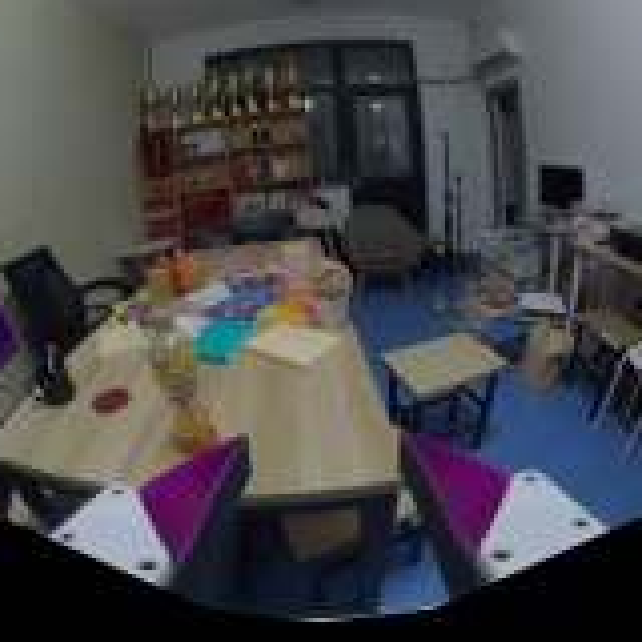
depth gap the bright green sheet near (226, 339) vs the long wooden counter near (274, 419)	0.26 m
the bright green sheet near (226, 339) / the monitor near (559, 186) distance	2.74 m
which farther the surface at (455, 270) or the monitor near (559, 186)	the surface at (455, 270)
front-most of the surface at (122, 359), the surface at (142, 194)	the surface at (122, 359)
estimated depth of the surface at (351, 282)	0.86 m
range delta the surface at (150, 126) minus the surface at (190, 535)	2.84 m
distance from camera to the surface at (134, 94)	2.67 m
